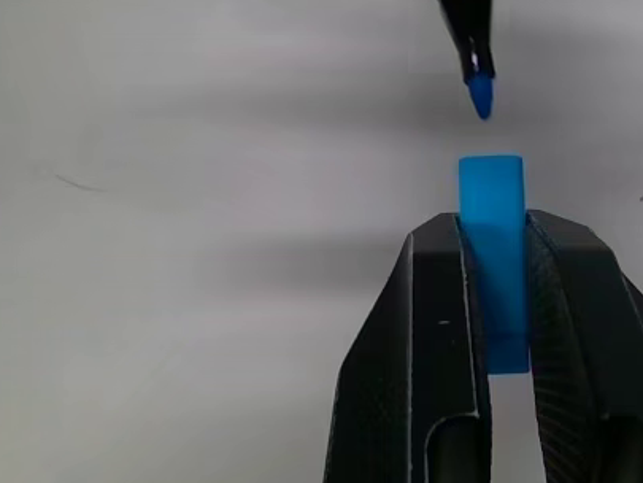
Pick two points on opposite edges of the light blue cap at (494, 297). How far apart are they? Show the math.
Actual size ≈ 3.2 cm
Endpoints: (491, 156), (496, 374)
Size in the image = √((496 − 491)² + (374 − 156)²) = 218 px
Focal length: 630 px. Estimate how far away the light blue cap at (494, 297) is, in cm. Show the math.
Distance from the camera = focal length × actual size ÷ size in the image = 630 × 3.2 ÷ 218 = 9.2 cm
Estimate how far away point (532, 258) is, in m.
0.088
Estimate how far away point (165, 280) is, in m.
0.159
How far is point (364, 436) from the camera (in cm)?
6.0
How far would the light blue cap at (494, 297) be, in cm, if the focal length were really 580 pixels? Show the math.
Distance from the camera = focal length × actual size ÷ size in the image = 580 × 3.2 ÷ 218 = 8.5 cm
